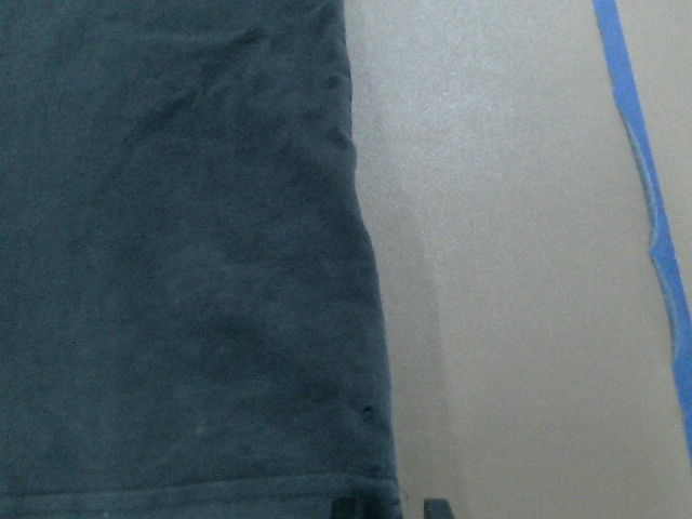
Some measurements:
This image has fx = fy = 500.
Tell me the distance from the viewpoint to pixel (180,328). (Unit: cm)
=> Roughly 17.6 centimeters
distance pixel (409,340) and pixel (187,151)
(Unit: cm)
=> Roughly 11.5 centimeters
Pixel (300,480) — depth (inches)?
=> Roughly 6.1 inches
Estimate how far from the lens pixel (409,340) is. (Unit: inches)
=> Roughly 6.9 inches
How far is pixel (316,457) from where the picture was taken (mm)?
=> Roughly 155 millimeters
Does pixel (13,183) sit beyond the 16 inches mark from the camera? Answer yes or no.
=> No
